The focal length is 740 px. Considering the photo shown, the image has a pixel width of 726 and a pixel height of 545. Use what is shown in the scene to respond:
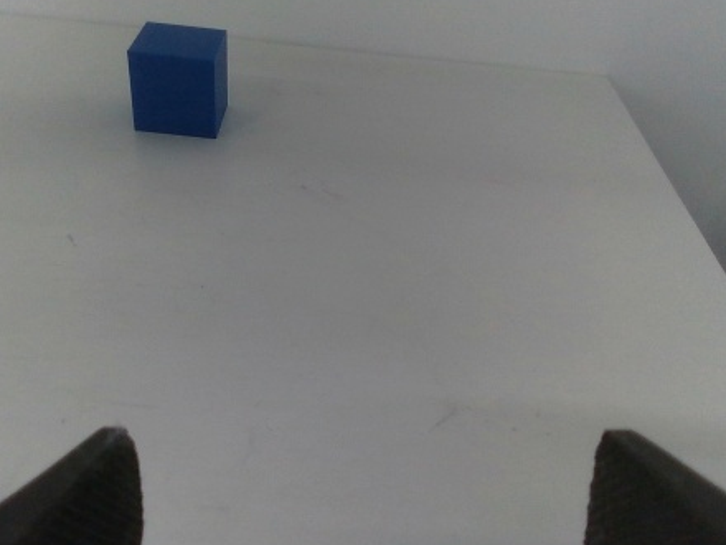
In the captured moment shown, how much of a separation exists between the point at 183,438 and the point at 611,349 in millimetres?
202

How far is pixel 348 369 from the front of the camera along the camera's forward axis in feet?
1.067

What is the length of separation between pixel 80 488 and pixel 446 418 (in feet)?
0.760

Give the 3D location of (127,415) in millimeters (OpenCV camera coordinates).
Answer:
(-92, 56, 288)

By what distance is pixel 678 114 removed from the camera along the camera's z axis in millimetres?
647

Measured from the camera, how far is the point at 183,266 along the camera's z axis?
0.366 meters

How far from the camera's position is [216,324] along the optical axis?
336 millimetres

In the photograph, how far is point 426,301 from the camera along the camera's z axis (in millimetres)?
370

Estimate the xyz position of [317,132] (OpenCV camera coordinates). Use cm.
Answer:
(-3.0, -9.3, 49.9)

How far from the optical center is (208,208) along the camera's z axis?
410 mm

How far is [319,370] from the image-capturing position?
0.322 metres

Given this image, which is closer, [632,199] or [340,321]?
[340,321]

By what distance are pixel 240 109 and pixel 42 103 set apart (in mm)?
130

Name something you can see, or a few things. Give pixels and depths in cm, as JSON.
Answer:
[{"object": "blue cube", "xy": [175, 80], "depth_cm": 44.4}]

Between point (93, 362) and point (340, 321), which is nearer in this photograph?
point (93, 362)

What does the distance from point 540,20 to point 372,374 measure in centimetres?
39.3

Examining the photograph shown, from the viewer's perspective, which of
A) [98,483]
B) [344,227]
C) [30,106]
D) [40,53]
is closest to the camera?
[98,483]

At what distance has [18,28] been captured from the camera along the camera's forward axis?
1.886ft
